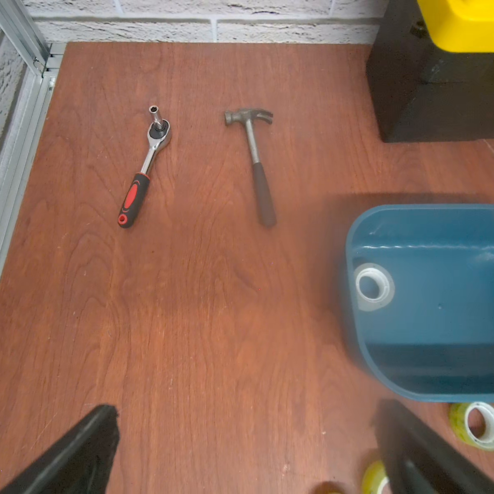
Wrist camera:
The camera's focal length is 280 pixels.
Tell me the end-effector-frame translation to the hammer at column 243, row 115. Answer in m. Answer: In the end effector's frame, the offset from the fingertips to the hammer at column 243, row 115 is 0.009 m left, 0.074 m up and 0.357 m forward.
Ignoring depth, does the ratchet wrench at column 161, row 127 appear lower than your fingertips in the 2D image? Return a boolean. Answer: False.
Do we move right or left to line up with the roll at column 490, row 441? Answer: Relative to my fingers, the roll at column 490, row 441 is on my right.
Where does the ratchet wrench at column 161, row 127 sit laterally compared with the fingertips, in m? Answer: Lining my fingers up with the ratchet wrench at column 161, row 127 takes a sideways move of 0.119 m left.
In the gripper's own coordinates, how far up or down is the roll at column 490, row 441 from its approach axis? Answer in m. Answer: The up/down offset of the roll at column 490, row 441 from the tool axis, in the gripper's own frame, is 0.172 m down.
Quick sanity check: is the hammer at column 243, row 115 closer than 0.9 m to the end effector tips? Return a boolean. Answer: true
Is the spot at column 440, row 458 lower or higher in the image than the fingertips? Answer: The spot at column 440, row 458 is lower in the image.
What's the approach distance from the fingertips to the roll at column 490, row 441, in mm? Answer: The roll at column 490, row 441 lies ahead of the gripper tips, along the gripper axis, by 92 mm.
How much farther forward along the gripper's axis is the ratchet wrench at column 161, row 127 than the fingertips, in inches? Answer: Counting only the direction the gripper points, the ratchet wrench at column 161, row 127 is ahead of the jaw tips by 13.4 in.
